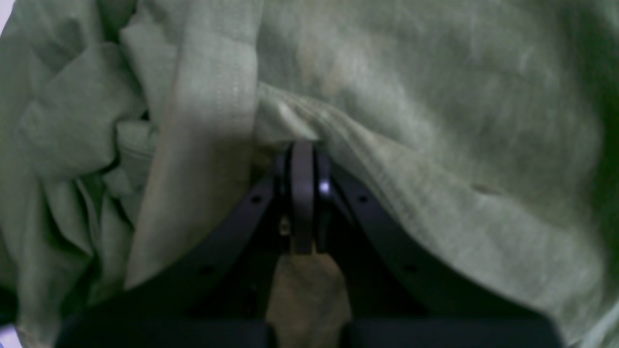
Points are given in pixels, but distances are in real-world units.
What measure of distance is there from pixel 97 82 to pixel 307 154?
0.337ft

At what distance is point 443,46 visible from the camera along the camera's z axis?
0.396 ft

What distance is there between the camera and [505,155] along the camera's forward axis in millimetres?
115

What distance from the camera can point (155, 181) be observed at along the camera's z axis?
0.342 ft

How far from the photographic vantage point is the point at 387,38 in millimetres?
123

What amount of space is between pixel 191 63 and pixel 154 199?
0.056 meters

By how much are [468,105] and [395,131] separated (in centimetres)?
3.9

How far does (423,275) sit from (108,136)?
13.7 centimetres

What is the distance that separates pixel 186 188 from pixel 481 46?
14.2cm

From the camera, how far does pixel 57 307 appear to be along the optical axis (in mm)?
129

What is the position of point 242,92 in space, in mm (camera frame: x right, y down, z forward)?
(-28, -34, 109)

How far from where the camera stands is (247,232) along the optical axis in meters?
0.069

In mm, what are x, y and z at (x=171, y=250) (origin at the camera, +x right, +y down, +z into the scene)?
(-54, 30, 103)

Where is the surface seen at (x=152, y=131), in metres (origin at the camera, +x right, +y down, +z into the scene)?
(-0.070, -0.019, 0.117)

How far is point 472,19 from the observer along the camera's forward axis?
0.386ft

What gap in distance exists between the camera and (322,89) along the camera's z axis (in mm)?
118

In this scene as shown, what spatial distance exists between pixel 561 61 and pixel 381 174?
0.098m

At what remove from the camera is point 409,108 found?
0.119m
